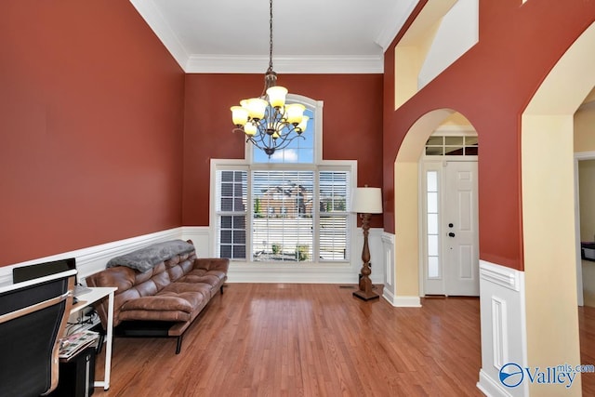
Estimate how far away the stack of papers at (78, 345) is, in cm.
178.9
